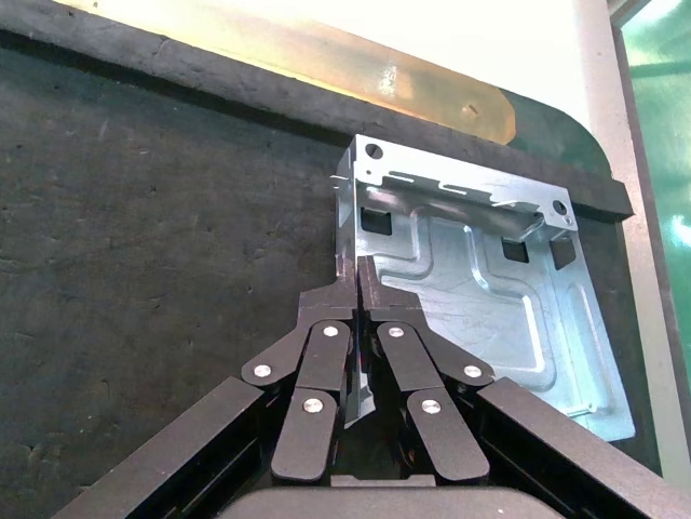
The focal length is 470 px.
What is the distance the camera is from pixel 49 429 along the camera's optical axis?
0.434ft

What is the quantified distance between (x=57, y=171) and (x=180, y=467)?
0.418 ft

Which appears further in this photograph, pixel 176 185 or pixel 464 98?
pixel 464 98

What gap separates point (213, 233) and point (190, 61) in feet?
0.238

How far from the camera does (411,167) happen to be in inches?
7.08

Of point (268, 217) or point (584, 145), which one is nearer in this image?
point (268, 217)

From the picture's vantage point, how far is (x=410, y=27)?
0.867 feet

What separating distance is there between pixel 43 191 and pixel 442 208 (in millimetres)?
147

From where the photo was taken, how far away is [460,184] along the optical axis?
185 millimetres

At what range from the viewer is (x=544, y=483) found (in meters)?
0.084

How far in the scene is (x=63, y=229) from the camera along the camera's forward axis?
0.151m

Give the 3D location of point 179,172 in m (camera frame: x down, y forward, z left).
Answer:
(-0.032, 0.172, 0.061)

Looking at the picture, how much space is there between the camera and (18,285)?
0.141m

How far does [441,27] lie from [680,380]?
0.762 feet

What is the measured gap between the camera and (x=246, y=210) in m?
0.177

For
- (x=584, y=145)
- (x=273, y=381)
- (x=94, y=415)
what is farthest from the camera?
(x=584, y=145)

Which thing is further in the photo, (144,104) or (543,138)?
(543,138)

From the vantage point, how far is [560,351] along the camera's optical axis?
0.647 ft

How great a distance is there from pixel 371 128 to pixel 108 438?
0.508 feet

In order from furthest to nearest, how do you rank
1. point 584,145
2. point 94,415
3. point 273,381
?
point 584,145 > point 94,415 > point 273,381

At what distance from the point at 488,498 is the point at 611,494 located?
0.021m

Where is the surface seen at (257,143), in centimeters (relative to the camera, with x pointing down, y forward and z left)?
(-4.6, 18.8, 3.5)

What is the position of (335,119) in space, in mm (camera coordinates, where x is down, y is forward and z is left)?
(-59, 200, 5)
